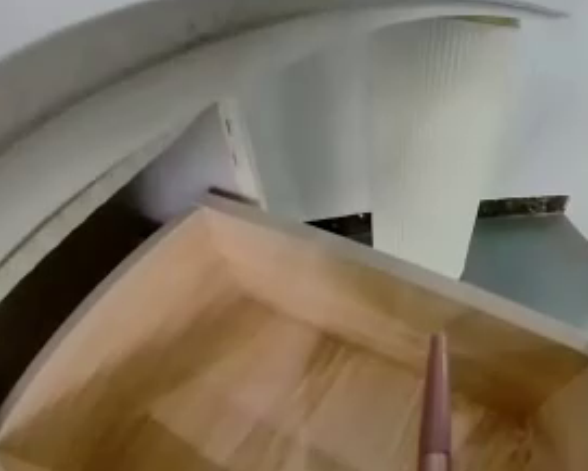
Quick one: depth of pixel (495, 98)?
59.5 cm.

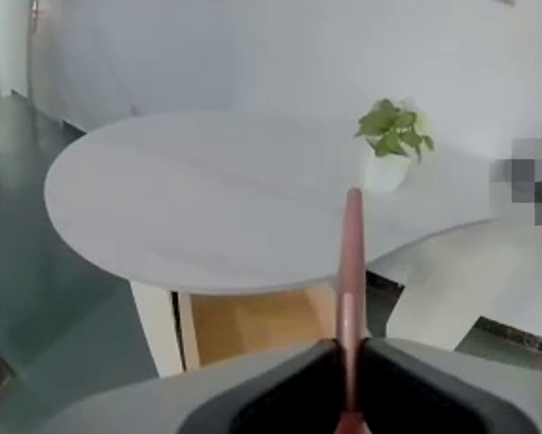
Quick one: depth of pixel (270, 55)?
113.0 cm.

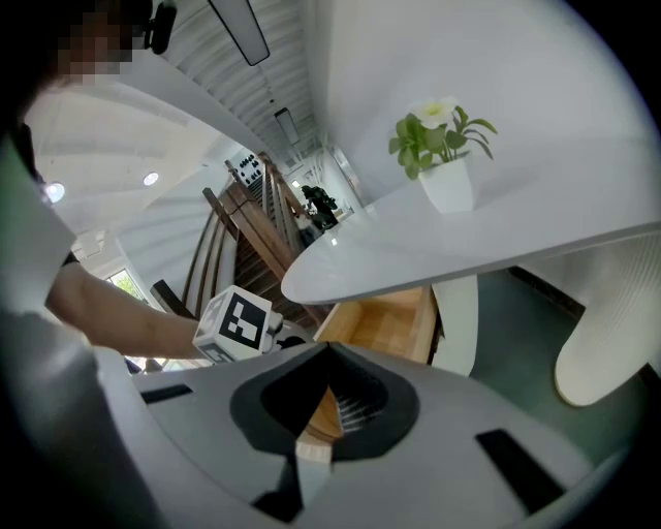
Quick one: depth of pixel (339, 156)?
289.0 cm.

